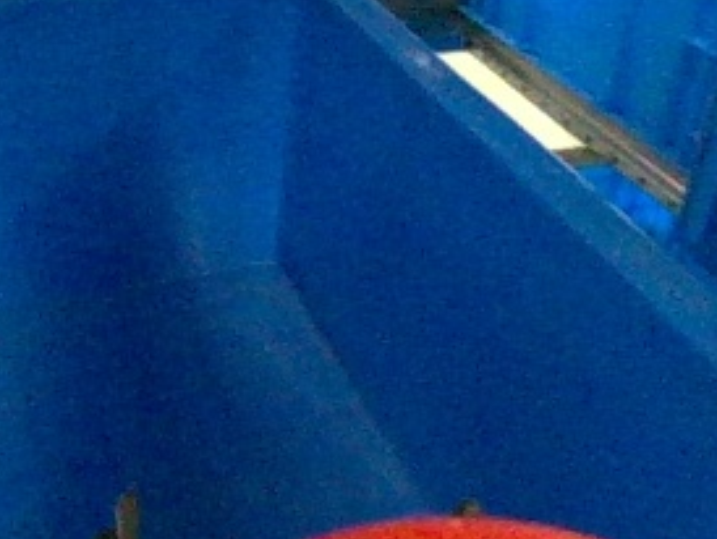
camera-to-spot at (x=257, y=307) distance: 56.1 centimeters.
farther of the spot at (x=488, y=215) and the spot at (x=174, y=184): The spot at (x=174, y=184).
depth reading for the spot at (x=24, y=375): 50.4 centimeters.
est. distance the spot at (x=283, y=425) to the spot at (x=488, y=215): 16.7 centimeters.
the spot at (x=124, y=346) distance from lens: 52.7 centimeters.
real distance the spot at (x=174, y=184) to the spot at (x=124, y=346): 9.0 centimeters.
